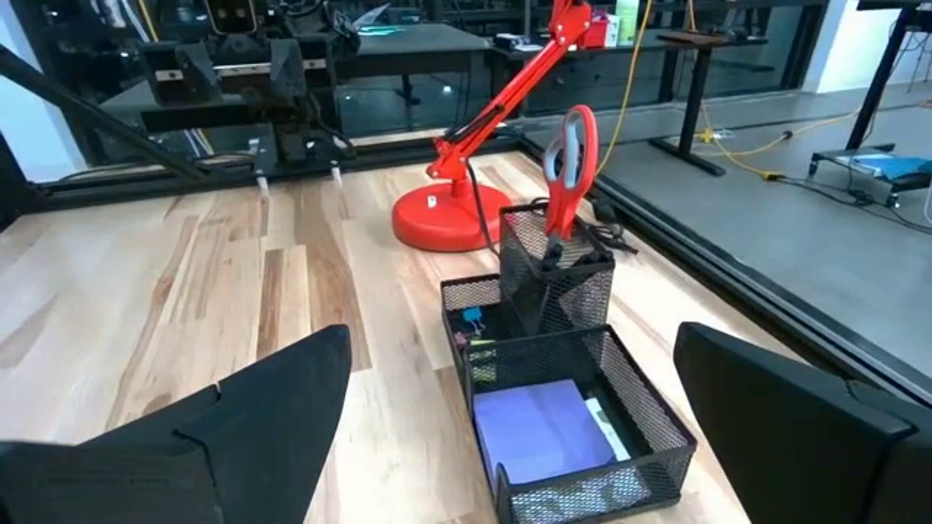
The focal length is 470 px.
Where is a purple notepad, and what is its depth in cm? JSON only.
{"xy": [542, 437], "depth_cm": 29.4}
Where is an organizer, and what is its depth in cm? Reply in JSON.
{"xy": [558, 297], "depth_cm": 31.7}
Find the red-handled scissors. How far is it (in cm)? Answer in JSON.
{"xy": [568, 184], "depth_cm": 35.8}
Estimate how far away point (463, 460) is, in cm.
29.5
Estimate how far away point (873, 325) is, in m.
1.773
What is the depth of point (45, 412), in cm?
33.2
